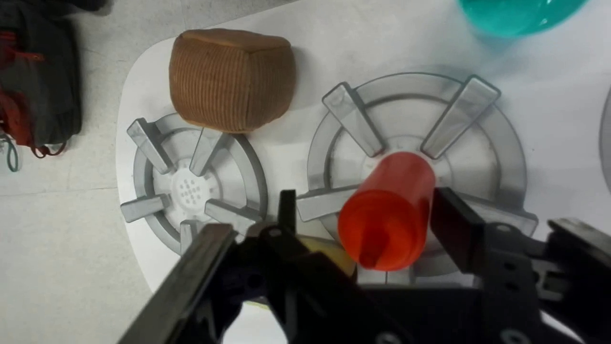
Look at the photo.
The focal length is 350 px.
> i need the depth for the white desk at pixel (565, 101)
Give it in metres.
0.186 m
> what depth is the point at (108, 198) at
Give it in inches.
41.2 in
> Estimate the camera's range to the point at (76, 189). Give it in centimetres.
109.7 cm
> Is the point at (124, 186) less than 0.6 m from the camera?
yes
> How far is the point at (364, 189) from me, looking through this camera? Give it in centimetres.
14.7 cm
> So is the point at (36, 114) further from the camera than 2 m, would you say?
no
